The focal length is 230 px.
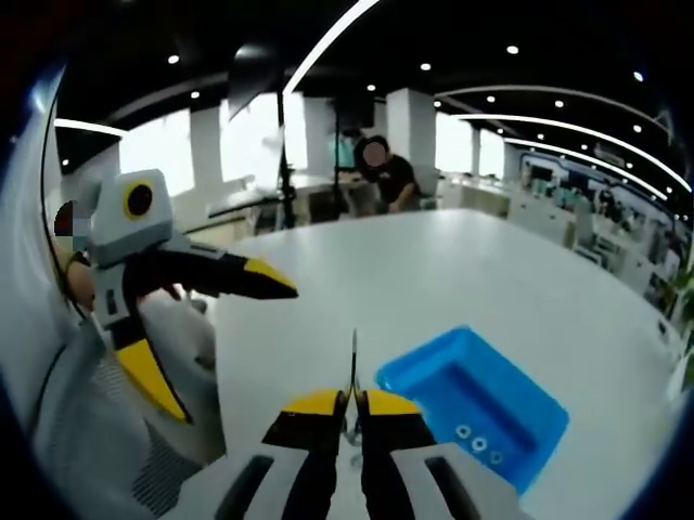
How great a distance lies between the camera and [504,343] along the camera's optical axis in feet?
0.874

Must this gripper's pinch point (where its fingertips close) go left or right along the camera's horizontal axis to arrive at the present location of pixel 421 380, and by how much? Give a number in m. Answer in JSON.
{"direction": "right", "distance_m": 0.074}

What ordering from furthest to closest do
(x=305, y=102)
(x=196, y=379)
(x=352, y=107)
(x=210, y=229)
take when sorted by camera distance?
1. (x=210, y=229)
2. (x=305, y=102)
3. (x=352, y=107)
4. (x=196, y=379)

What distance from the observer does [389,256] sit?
1.746 feet

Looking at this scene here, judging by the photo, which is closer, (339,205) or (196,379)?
(196,379)

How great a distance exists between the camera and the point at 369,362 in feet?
0.859

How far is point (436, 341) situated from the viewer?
21.7 cm

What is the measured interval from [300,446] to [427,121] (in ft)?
14.018

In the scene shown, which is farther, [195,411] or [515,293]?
[515,293]

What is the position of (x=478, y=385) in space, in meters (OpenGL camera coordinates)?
(0.143, -0.120, -0.206)

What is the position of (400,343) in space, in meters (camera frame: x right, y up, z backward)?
(0.066, -0.087, -0.286)

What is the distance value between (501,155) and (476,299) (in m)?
6.539

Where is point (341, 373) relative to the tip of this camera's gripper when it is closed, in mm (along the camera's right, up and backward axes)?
(-14, -48, -122)

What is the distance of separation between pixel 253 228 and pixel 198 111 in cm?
294.0

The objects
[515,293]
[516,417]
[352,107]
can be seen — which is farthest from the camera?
[352,107]

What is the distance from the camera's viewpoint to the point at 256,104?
2.905 meters

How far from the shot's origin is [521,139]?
3.968 meters

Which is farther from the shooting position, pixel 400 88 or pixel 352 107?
pixel 400 88

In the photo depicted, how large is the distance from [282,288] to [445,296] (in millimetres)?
300

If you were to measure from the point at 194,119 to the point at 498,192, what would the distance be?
4.876 metres

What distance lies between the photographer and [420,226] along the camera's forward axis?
0.745m

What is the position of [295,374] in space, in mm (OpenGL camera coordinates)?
(-63, -113, -246)

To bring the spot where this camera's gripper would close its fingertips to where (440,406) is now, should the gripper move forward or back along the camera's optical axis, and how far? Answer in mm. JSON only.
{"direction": "forward", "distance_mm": 71}

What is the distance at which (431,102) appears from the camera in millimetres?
2910

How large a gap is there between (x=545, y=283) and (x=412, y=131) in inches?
142.95

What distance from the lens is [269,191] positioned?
2.458 feet

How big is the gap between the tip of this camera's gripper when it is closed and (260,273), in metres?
0.108
